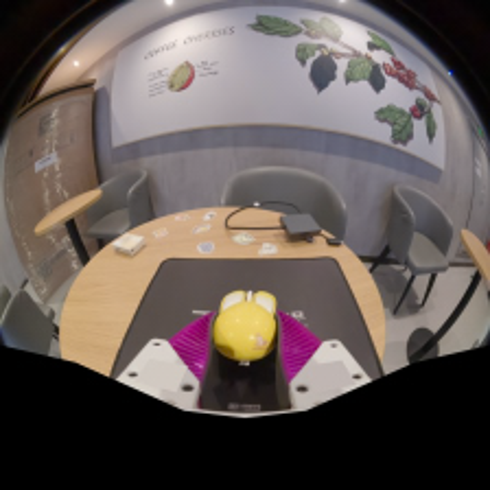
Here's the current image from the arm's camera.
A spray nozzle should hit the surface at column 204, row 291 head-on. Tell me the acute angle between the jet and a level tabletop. 89°
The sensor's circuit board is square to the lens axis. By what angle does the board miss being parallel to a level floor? 57°
